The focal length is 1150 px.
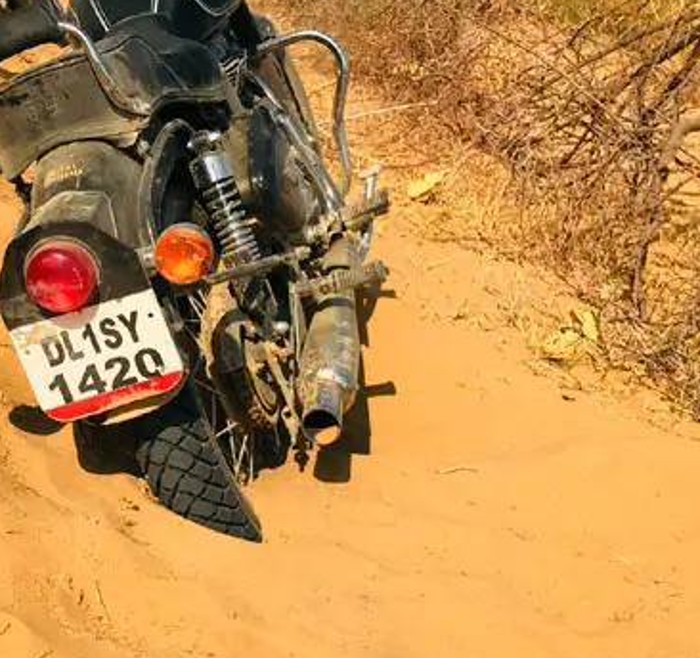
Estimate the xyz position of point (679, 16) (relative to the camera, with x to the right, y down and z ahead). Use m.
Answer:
(1.40, -1.32, 4.85)

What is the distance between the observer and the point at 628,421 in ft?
13.7

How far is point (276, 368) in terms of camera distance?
3277 millimetres

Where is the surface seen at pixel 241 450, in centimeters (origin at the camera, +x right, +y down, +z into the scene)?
(-31, 35, 335)

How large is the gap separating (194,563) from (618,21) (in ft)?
13.3

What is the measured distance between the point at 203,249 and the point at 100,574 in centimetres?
87

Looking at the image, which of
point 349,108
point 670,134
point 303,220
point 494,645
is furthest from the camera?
point 349,108

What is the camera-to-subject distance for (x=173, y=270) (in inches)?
99.4

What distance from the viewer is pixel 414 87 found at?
6686 mm

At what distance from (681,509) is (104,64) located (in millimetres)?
2258

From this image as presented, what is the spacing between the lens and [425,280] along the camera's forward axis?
5.13m

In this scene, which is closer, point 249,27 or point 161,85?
point 161,85

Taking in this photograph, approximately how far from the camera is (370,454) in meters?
3.83

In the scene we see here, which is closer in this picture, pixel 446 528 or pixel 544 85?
pixel 446 528

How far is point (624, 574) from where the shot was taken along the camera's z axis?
11.2 feet

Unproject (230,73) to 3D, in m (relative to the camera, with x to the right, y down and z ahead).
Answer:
(-0.42, -0.89, 3.97)

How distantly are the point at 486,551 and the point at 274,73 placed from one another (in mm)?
2049

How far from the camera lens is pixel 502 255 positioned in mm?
5281

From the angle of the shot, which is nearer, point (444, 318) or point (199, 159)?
point (199, 159)

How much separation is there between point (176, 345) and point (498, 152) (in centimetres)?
348

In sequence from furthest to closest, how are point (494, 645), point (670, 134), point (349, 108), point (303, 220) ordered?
point (349, 108), point (670, 134), point (303, 220), point (494, 645)

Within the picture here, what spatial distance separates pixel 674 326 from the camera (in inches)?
175

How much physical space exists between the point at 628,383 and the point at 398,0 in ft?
11.1
